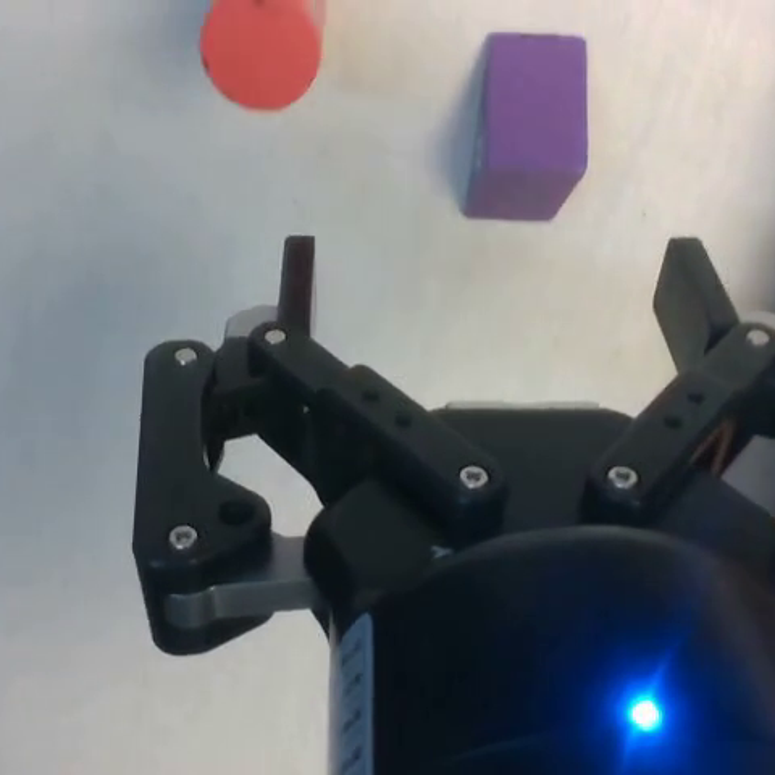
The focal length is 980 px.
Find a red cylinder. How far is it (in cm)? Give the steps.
Location: (263, 47)
Opposite edges: (201, 55), (322, 55)
Apparent size = 322 − 201 = 121 px
Actual size ≈ 2.8 cm
Depth = focal length × actual size / apparent size = 980 × 2.8 / 121 = 22.7 cm
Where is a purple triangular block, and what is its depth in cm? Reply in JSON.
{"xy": [525, 126], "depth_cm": 28.0}
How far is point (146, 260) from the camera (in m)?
0.33
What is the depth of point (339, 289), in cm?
33.7
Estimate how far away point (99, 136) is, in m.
0.31
